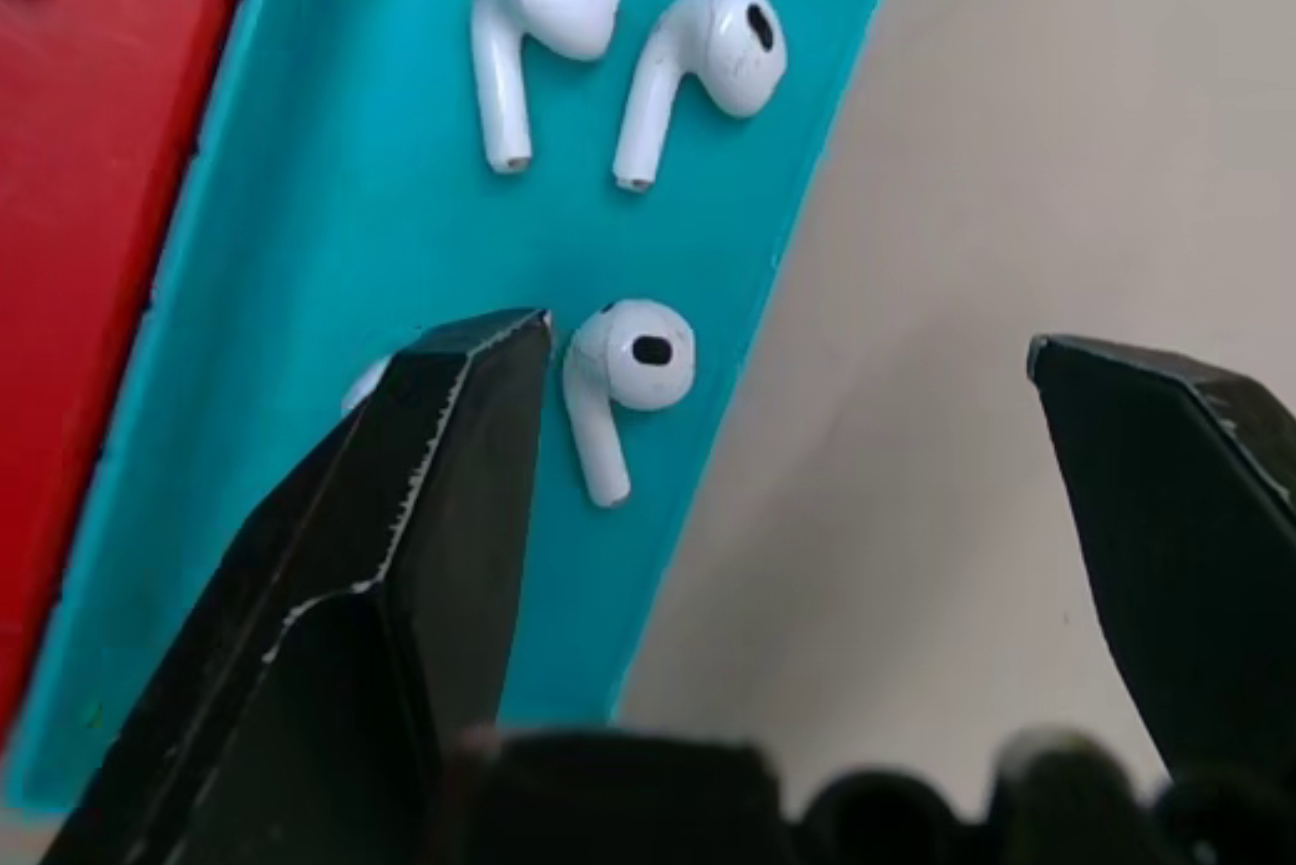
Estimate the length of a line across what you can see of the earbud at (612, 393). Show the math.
True size ~ 2.4 cm
Opposite edges: (579, 451), (664, 307)
Size in the image = sqrt((664 - 579)**2 + (451 - 307)**2) = 167 px
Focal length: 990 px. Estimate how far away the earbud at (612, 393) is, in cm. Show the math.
Depth = focal length * true size / size in the image = 990 * 2.4 / 167 = 14.2 cm
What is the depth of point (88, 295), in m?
0.111
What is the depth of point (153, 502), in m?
0.114
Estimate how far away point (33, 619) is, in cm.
11.1
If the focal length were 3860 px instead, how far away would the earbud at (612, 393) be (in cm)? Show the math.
Depth = focal length * true size / size in the image = 3860 * 2.4 / 167 = 55.5 cm
